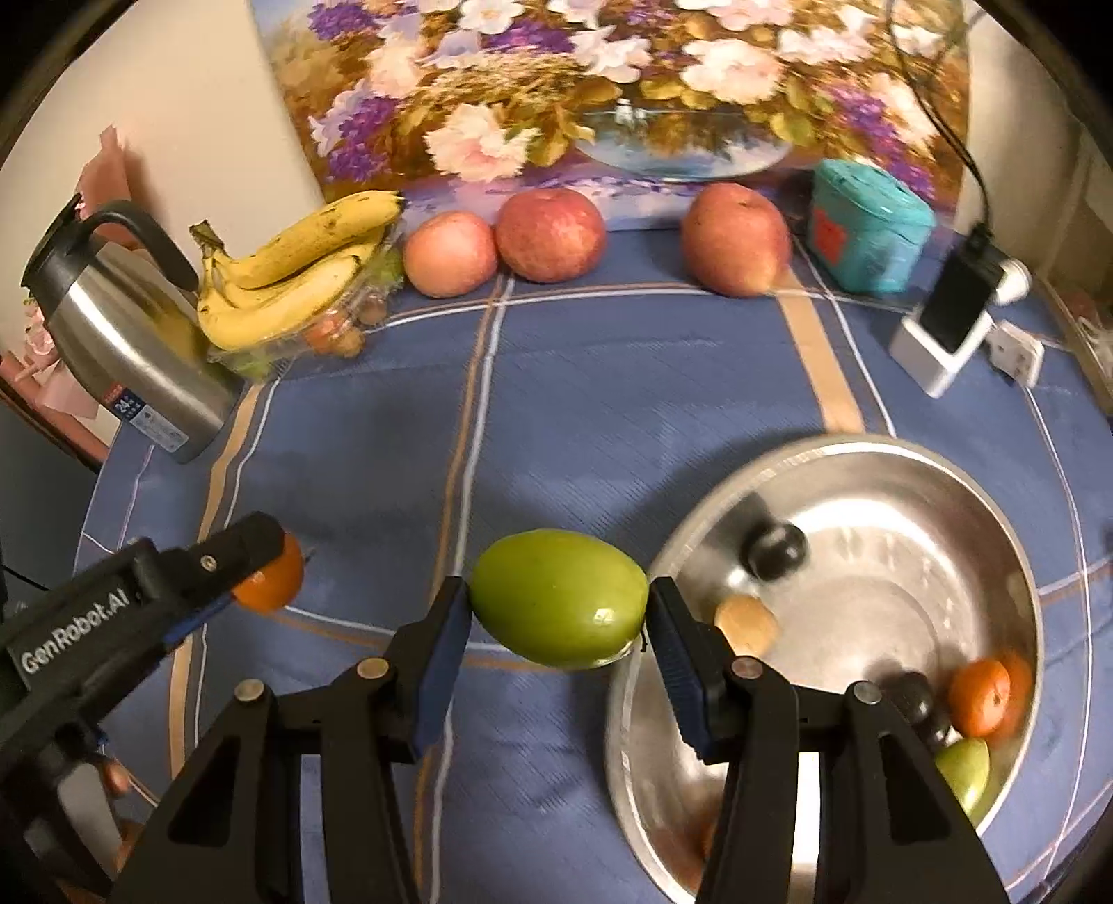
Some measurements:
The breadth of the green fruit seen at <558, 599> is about 0.05 metres.
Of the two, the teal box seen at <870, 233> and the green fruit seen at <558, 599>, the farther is the teal box.
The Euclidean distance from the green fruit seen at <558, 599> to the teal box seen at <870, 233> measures 0.29 metres.
